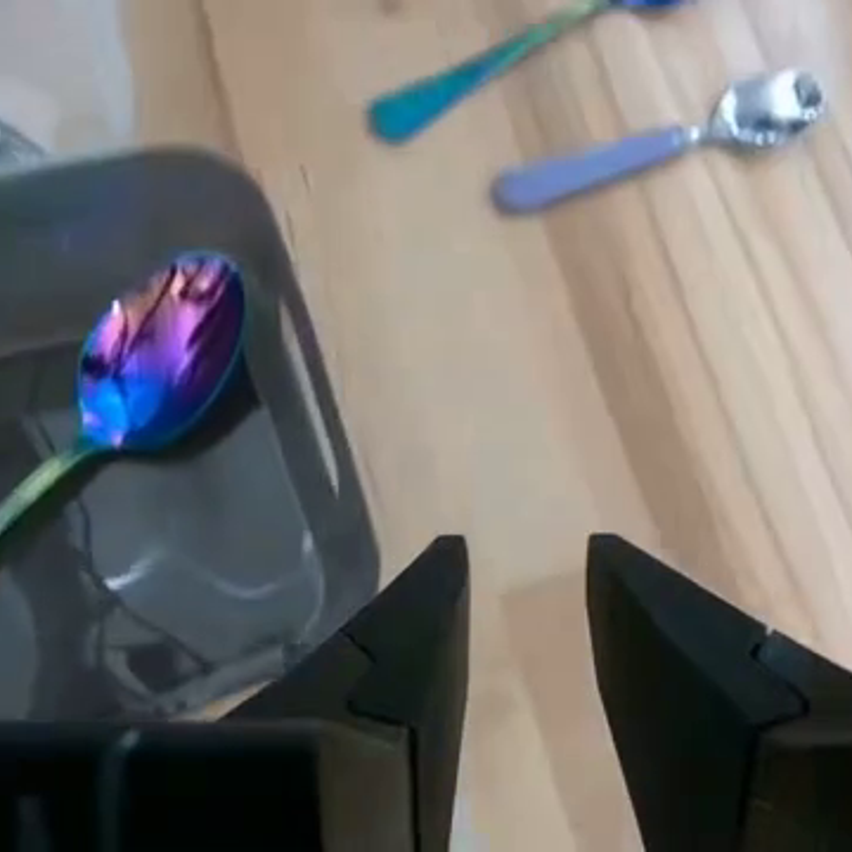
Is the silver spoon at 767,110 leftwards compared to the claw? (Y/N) N
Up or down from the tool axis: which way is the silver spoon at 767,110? up
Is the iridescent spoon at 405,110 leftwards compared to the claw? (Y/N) Y
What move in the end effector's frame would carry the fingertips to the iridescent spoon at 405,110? left 3.5cm, up 6.8cm, forward 24.2cm
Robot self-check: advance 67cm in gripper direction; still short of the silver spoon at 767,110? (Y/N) N
